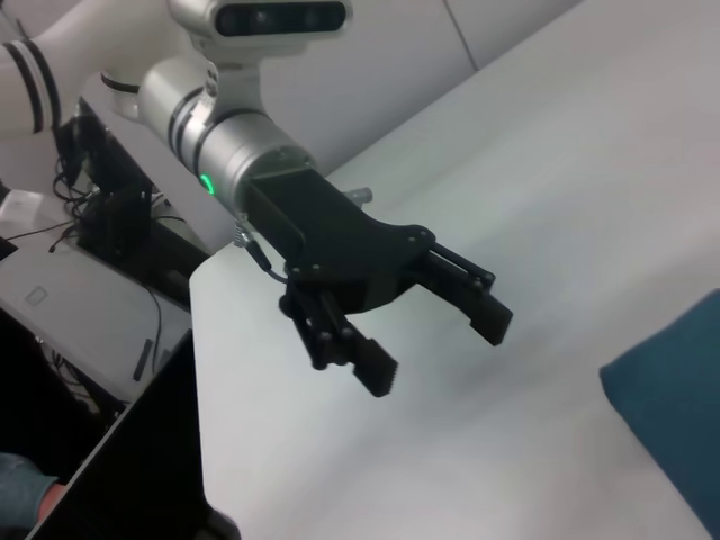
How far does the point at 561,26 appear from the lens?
747 mm

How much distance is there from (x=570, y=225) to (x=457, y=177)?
16.5 centimetres

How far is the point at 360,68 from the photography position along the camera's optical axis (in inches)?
31.56

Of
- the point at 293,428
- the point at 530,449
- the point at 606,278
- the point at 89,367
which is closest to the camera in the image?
the point at 530,449

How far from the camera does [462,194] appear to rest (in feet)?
1.936

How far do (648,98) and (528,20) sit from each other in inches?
12.23

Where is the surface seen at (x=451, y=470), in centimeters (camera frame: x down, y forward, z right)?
(10.8, 37.1, 4.6)

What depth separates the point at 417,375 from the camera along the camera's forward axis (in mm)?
444

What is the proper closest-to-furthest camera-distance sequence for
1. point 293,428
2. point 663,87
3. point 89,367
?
point 293,428
point 663,87
point 89,367

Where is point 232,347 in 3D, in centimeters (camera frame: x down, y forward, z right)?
(6.7, 61.3, -12.1)

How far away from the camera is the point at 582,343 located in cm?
38.9

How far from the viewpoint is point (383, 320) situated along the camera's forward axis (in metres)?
0.513

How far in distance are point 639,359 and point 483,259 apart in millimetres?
162

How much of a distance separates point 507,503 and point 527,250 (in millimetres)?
197

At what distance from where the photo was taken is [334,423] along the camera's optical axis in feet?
1.490

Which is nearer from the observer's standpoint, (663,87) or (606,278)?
(606,278)

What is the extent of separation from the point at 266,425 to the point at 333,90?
452mm

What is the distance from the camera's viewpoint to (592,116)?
22.40 inches

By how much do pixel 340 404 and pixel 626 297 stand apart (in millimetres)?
197

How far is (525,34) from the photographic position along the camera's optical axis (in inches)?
32.04

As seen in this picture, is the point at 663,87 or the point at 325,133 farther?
the point at 325,133

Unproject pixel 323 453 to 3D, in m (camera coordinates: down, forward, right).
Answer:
(0.116, 0.438, -0.028)
